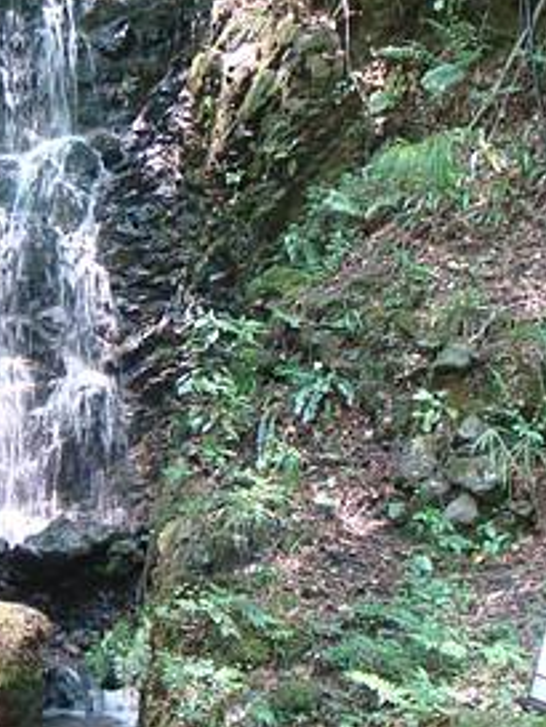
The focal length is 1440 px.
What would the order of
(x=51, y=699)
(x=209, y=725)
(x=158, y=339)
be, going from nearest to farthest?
(x=209, y=725), (x=51, y=699), (x=158, y=339)

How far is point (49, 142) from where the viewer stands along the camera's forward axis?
479 inches

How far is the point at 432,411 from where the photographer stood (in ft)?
29.5

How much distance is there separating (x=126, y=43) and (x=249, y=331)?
353 centimetres

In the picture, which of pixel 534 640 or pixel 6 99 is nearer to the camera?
pixel 534 640

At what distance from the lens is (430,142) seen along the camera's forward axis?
10575 mm

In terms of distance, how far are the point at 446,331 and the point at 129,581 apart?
280 cm

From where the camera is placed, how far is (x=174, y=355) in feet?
36.3

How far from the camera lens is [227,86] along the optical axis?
11723 millimetres

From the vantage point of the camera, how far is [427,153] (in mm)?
10484

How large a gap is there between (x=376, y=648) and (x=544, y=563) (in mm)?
1245

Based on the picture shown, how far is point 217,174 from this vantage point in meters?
11.6

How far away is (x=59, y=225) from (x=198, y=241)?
3.77ft

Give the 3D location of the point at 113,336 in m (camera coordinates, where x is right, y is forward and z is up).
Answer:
(-1.25, 11.23, 0.21)

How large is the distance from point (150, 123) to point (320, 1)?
1784 mm

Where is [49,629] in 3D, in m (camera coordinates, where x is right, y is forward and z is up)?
(-1.39, 8.83, -1.66)

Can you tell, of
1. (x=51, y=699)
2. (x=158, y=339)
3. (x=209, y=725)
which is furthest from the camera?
(x=158, y=339)

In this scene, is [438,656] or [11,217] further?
[11,217]

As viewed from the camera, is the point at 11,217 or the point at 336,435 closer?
the point at 336,435

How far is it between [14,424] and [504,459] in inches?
158

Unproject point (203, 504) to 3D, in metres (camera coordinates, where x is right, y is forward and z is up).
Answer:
(-0.43, 8.90, -0.88)

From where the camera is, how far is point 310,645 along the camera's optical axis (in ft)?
25.2

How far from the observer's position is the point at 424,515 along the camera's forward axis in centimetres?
863
